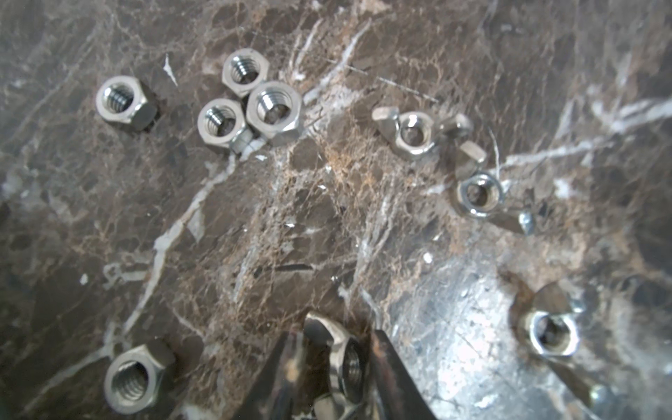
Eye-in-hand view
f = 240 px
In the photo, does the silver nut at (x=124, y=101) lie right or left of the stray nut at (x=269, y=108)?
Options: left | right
left
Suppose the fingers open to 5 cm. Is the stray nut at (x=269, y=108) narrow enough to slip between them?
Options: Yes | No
Yes
